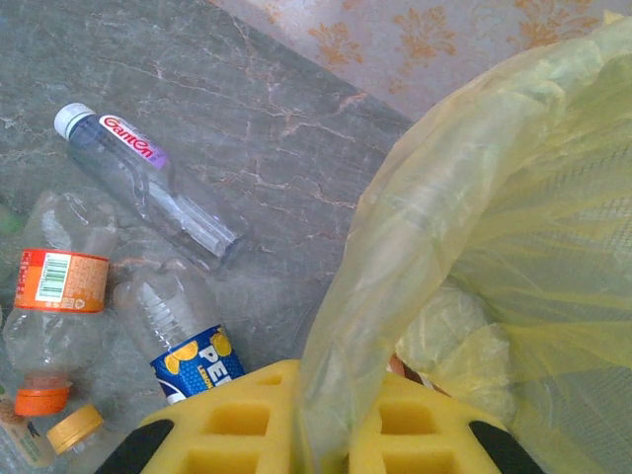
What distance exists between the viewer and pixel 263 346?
1.084 feet

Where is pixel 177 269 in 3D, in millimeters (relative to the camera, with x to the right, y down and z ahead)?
(-114, 28, 307)

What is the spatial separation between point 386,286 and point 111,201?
29.6cm

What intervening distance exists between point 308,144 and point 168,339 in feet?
0.723

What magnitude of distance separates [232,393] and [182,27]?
1.377 feet

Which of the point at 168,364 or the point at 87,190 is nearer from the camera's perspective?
the point at 168,364

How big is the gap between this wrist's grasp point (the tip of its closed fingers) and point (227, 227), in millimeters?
226

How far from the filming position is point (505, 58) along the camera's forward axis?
303 mm

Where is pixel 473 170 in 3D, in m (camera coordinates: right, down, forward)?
(0.027, -0.011, 0.068)

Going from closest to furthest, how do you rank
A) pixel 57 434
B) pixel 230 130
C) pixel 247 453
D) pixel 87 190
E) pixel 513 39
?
pixel 247 453
pixel 57 434
pixel 513 39
pixel 87 190
pixel 230 130

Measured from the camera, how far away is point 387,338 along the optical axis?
2.43 inches

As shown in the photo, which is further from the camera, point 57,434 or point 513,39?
point 513,39

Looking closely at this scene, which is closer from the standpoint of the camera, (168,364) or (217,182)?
(168,364)

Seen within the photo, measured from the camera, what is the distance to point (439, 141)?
71 millimetres

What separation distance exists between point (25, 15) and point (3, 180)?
6.60 inches

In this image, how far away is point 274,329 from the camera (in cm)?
33.6

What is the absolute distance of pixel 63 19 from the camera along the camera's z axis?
372 mm

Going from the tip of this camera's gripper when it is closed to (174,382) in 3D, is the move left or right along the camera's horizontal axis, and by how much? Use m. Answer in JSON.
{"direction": "left", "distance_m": 0.099}

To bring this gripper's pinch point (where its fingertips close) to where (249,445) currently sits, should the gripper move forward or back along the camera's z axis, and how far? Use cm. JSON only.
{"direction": "back", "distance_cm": 3.6}

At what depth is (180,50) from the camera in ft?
1.264

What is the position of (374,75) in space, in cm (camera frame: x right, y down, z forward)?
(5.5, -15.9, 38.6)

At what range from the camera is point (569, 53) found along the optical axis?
0.076 m

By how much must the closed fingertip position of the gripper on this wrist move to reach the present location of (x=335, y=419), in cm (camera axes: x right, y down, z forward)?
(0.2, -0.7, -3.4)

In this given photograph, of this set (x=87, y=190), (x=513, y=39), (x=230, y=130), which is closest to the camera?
(x=513, y=39)

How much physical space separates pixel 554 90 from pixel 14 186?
0.398 meters

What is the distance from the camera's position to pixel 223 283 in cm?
33.7

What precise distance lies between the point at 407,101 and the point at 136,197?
274 millimetres
